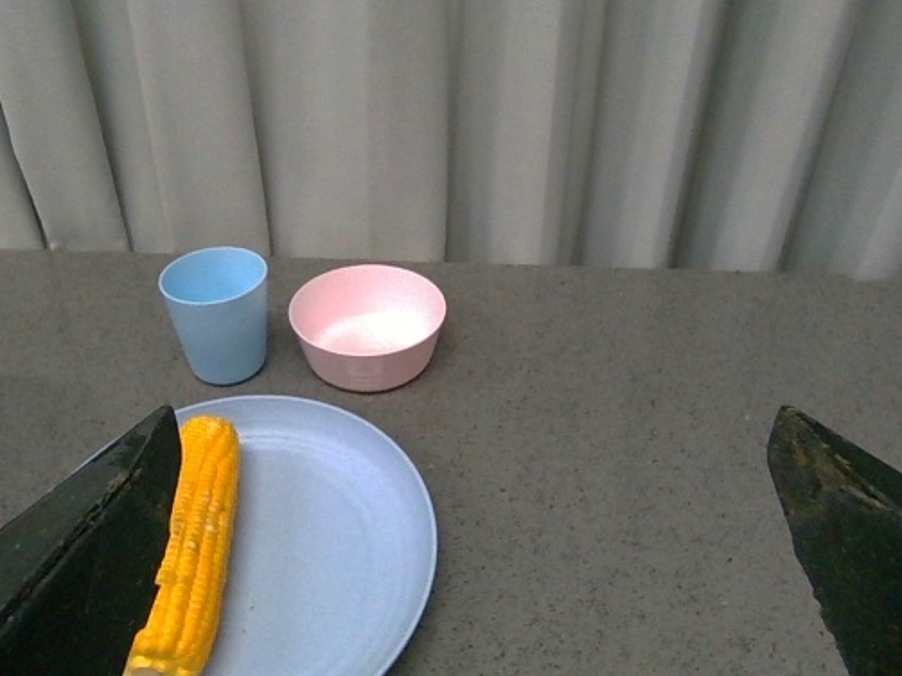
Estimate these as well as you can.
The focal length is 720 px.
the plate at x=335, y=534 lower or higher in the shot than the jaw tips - Lower.
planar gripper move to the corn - 11.0 centimetres to the left, 23.7 centimetres down.
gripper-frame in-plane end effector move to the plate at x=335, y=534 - 4.7 centimetres to the left, 27.5 centimetres down.
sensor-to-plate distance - 41.5 centimetres.
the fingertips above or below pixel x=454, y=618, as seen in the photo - Above.
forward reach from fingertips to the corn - 11.6 centimetres.
